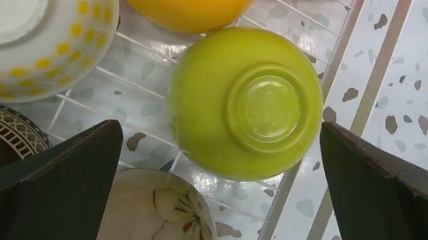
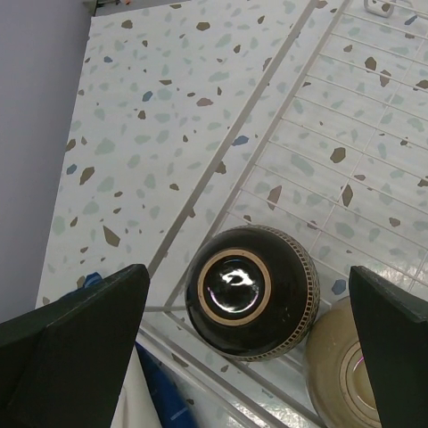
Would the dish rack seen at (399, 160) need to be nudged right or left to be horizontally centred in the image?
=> left
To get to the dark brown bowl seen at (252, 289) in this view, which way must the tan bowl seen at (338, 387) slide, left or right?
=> left
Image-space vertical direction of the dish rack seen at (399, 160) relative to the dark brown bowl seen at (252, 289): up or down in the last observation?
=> up
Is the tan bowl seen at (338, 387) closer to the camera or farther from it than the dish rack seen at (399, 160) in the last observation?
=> closer
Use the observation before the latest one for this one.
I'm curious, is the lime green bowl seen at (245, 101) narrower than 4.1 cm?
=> no
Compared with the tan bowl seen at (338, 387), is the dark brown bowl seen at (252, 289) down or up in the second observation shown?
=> up
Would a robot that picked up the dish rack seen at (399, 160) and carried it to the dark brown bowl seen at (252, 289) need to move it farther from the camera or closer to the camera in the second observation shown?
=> closer
